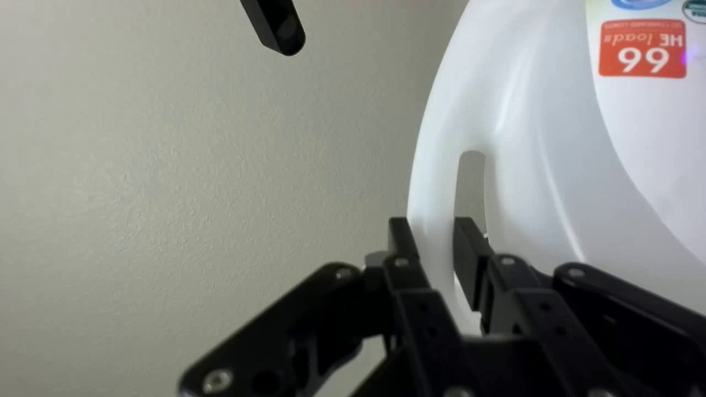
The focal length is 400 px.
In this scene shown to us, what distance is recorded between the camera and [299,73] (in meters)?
0.826

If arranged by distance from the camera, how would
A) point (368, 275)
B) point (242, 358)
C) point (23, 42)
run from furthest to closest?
point (23, 42) → point (368, 275) → point (242, 358)

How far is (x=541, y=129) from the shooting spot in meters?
0.172

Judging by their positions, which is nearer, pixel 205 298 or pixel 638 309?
pixel 638 309

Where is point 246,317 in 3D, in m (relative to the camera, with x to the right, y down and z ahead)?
(-0.246, 0.262, 0.903)

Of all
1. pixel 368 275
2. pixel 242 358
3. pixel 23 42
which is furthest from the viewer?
pixel 23 42

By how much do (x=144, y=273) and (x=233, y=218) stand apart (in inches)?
8.85

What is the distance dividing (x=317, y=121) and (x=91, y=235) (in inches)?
20.81

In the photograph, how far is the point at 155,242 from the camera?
0.859 meters

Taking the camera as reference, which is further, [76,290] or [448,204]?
[76,290]

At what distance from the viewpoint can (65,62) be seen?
2.607 feet

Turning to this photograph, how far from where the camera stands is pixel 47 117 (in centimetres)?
80.5

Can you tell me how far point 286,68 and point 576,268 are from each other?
78.8cm

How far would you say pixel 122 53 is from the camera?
0.800 m

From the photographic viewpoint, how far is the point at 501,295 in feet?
0.372

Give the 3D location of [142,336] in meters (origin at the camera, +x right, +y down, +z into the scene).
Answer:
(-0.470, 0.298, 0.887)

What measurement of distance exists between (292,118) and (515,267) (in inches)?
30.02

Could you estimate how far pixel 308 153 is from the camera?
0.854 m

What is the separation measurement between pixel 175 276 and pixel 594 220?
0.870 meters

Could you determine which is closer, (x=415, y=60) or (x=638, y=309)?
(x=638, y=309)

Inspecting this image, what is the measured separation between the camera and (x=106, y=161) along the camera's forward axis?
0.826 metres

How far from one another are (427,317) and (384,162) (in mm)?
787

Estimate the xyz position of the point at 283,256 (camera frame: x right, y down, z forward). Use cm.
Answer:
(-16.2, 12.4, 88.6)
